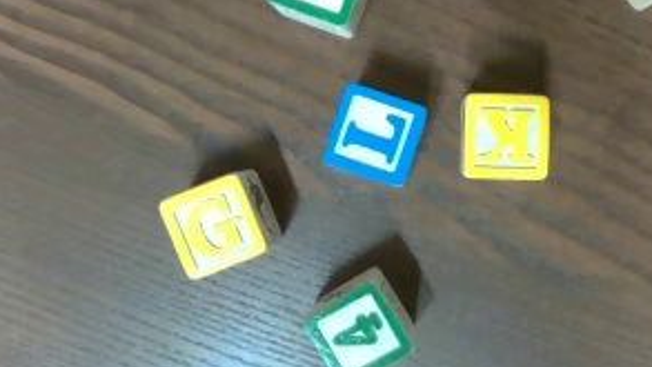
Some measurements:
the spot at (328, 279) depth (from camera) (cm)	29
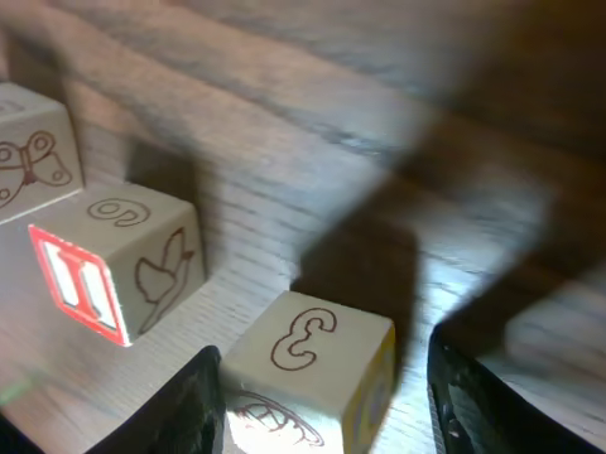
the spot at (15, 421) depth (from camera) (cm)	39
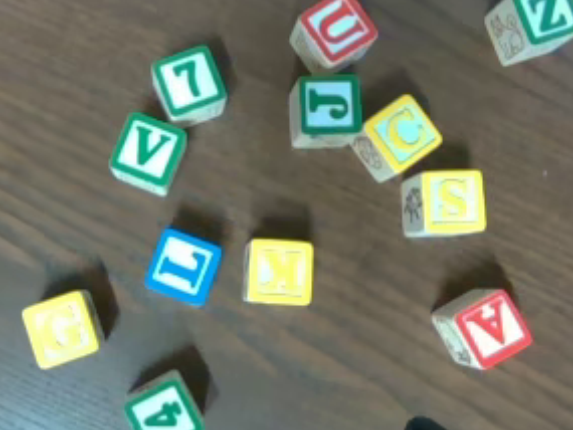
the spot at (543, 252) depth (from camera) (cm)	37
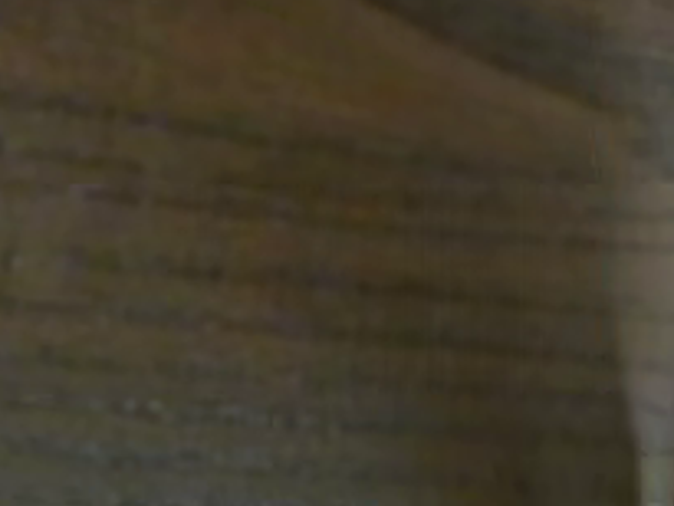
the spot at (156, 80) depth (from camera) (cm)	8
